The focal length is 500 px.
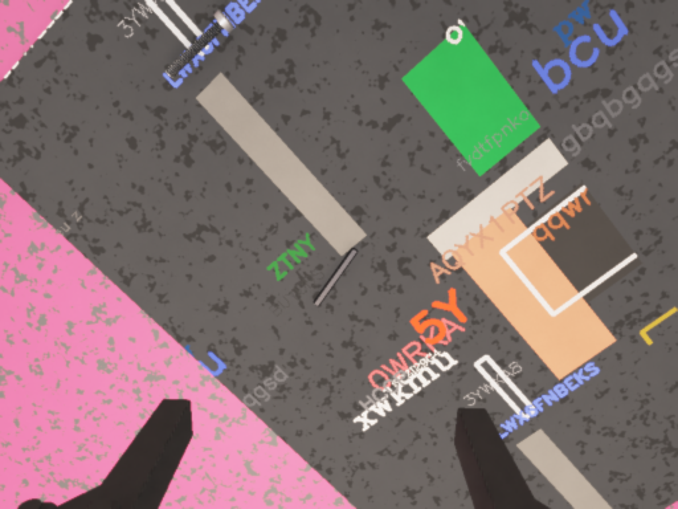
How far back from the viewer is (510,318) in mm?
262

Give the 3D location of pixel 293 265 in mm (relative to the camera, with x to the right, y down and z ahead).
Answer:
(-23, 6, 255)

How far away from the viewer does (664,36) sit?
22.1cm

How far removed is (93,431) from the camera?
28.8 centimetres

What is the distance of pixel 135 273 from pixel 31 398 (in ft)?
0.338

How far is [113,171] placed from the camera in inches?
9.51

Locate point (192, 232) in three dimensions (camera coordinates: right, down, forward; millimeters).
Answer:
(-73, -11, 250)

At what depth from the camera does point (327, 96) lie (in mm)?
230

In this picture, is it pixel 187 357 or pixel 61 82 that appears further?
pixel 187 357

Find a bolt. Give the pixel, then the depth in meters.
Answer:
(200,43), 0.218 meters

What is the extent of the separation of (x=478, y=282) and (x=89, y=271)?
0.202m

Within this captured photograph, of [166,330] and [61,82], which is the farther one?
[166,330]

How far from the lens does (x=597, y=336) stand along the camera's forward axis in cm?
26.4

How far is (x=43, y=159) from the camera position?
0.240m

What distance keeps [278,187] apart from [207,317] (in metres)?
0.080

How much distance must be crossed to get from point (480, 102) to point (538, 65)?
3.0cm

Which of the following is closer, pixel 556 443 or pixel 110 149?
pixel 110 149

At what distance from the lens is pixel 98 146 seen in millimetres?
238
